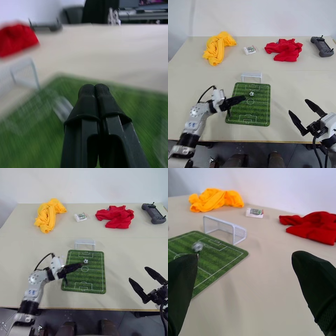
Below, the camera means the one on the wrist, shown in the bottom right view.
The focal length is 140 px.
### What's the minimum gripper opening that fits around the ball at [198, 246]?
I'd estimate 28 mm.

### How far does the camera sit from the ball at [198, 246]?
I'd say 328 mm.

